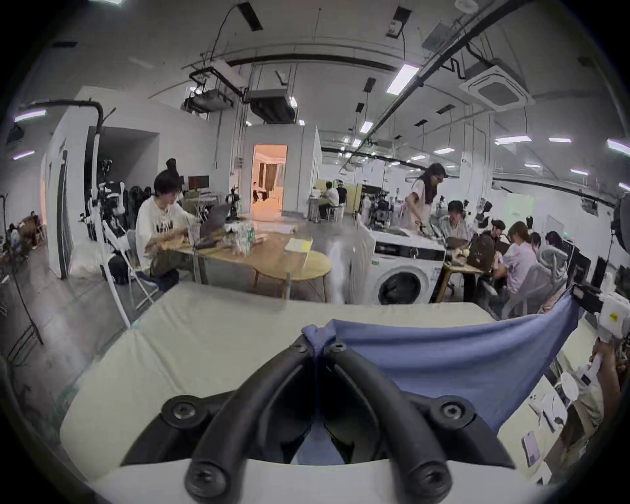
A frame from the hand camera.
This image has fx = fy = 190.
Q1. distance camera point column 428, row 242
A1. Depth: 130.4 cm.

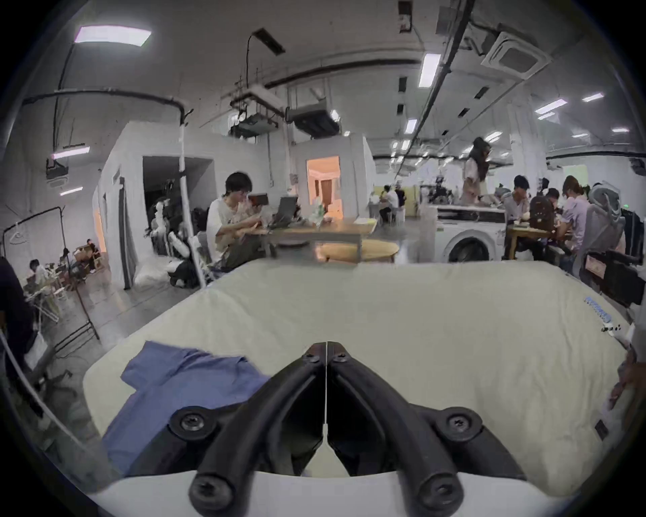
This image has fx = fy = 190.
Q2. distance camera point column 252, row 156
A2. Depth: 503.1 cm.

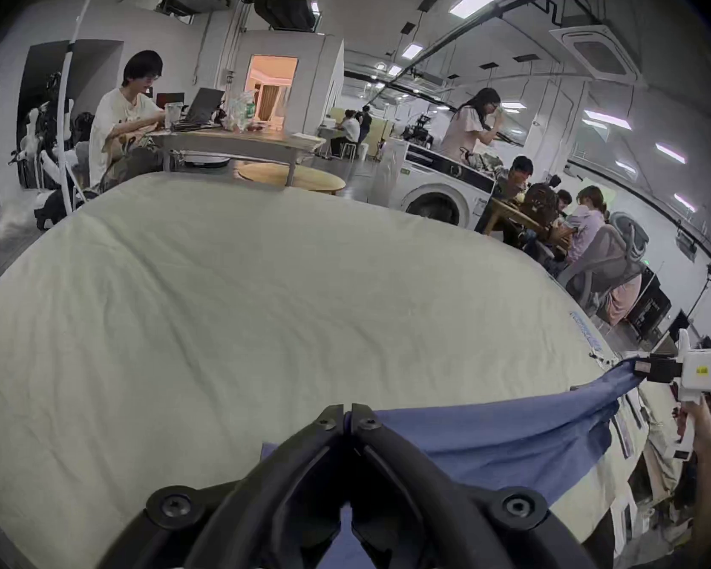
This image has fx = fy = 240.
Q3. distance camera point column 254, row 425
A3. Depth: 19.9 cm.

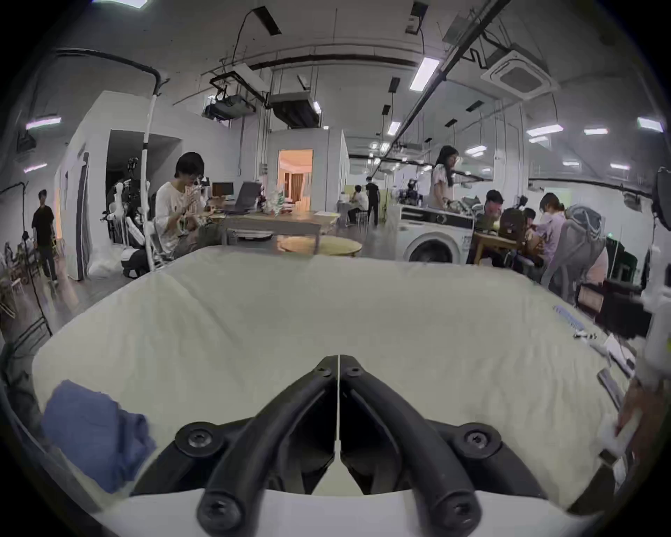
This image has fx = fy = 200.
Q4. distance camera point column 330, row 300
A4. Depth: 57.6 cm.

